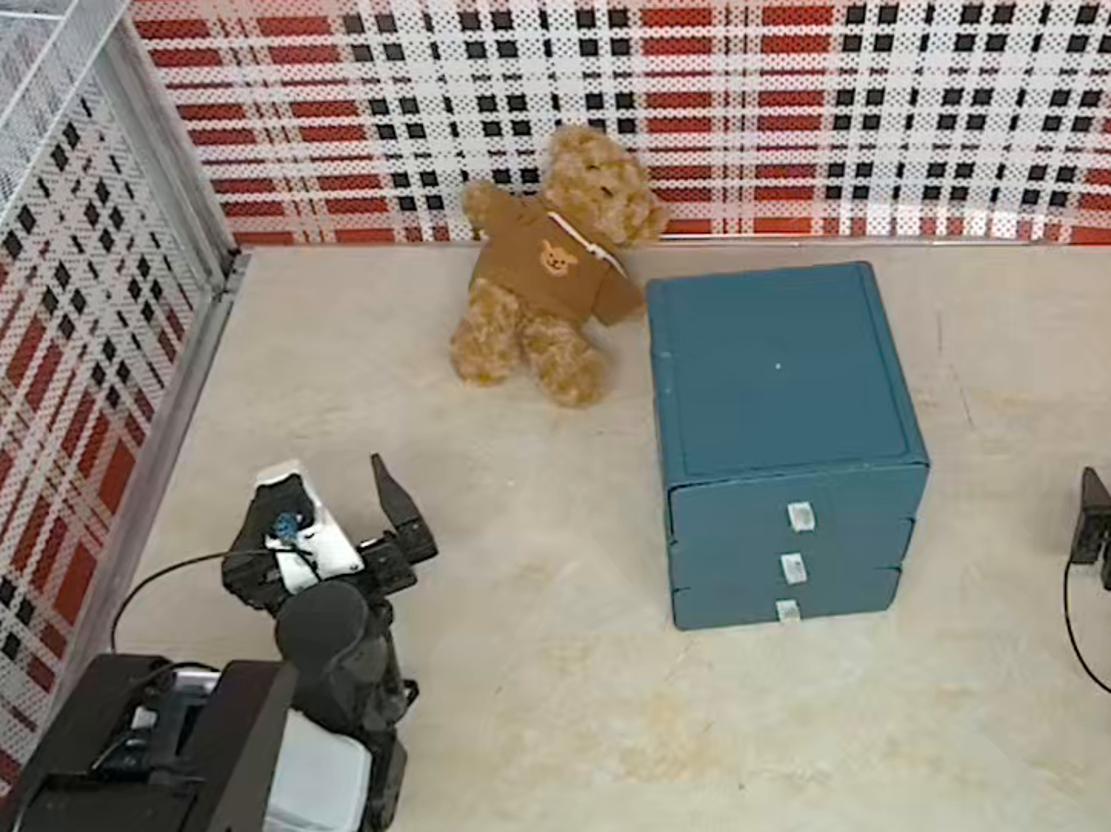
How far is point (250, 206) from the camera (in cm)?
125.0
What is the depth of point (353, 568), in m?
0.80
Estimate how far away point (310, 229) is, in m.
1.28
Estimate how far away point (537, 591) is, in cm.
99.6
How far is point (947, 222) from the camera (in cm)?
127.9
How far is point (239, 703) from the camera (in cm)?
51.2
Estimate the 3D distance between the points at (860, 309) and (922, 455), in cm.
14.4
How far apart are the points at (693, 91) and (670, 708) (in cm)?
59.9
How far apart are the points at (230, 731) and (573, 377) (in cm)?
59.0
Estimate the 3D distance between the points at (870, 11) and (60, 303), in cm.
78.2
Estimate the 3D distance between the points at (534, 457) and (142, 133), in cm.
50.5
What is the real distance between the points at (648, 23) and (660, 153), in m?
0.17
